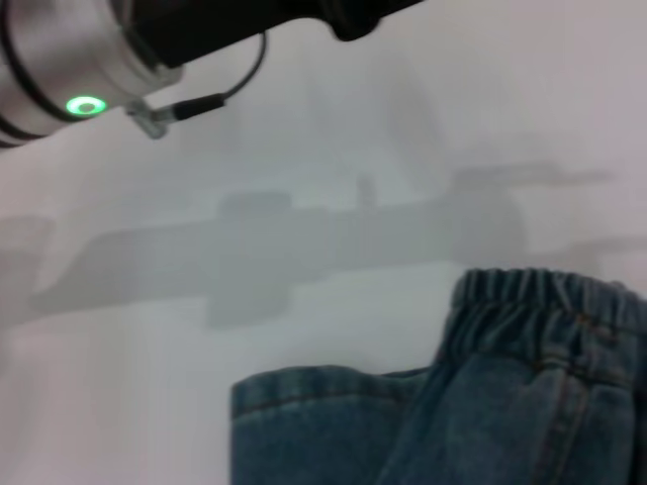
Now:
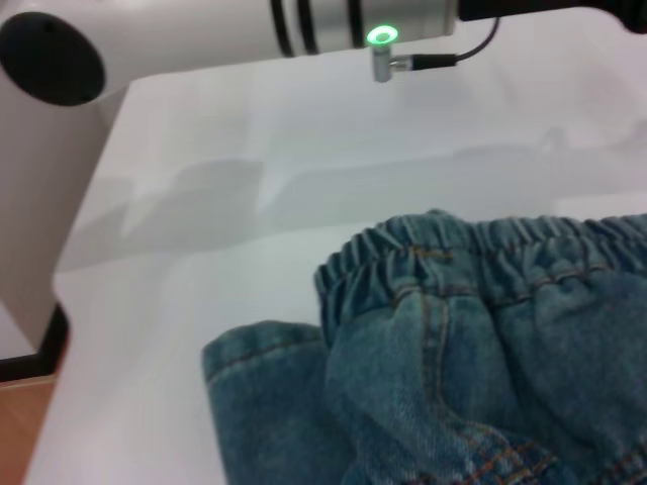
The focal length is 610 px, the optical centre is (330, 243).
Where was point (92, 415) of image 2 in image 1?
out of view
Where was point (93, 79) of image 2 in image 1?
out of view
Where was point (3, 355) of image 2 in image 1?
out of view
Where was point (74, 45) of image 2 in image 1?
out of view
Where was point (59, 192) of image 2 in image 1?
out of view
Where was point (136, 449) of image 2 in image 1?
out of view
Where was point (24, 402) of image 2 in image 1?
out of view
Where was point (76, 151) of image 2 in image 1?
out of view
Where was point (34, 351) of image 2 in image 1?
out of view
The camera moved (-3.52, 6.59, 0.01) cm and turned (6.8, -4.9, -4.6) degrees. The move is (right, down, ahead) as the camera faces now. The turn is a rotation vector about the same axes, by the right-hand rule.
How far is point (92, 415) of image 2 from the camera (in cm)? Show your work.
Match in image 1: out of view, so can't triangulate
Depth by eye ≈ 26.8 cm
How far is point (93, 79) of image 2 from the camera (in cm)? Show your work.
Match in image 1: out of view, so can't triangulate
Depth by eye ≈ 29.2 cm
